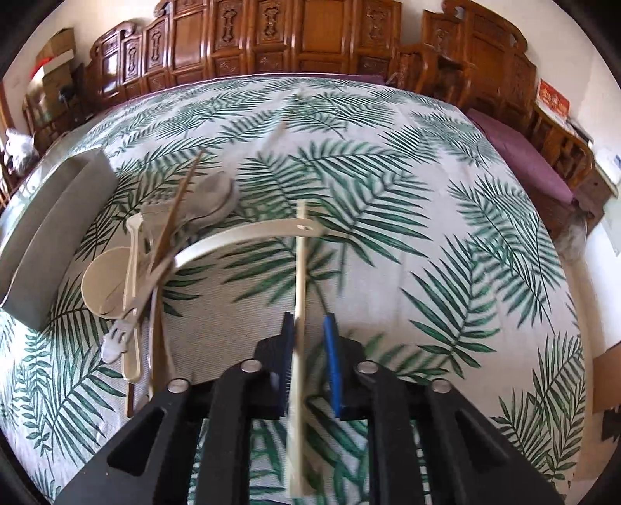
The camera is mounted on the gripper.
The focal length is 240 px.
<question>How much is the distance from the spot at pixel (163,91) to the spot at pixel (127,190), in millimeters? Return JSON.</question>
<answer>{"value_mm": 1209}</answer>
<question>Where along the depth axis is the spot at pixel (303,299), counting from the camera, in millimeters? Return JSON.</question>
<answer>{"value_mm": 136}</answer>
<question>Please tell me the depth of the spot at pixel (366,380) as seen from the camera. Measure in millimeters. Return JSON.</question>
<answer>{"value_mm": 72}</answer>
